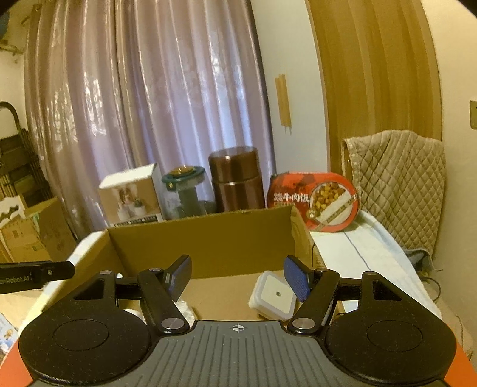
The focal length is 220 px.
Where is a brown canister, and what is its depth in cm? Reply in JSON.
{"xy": [235, 174], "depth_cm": 45.2}
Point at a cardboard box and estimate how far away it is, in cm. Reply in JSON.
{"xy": [128, 194], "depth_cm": 43.9}
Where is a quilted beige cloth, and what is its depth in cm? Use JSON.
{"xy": [398, 168], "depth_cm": 48.7}
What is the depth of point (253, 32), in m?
1.011
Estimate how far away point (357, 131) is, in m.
0.511
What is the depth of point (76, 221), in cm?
147.1
